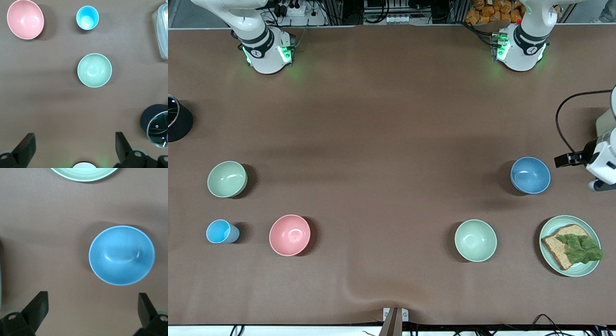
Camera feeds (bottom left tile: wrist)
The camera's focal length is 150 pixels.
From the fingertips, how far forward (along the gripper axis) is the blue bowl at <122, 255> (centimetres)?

20.2 cm.

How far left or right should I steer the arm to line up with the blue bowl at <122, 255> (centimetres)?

My estimate is 5.6 cm to the right.

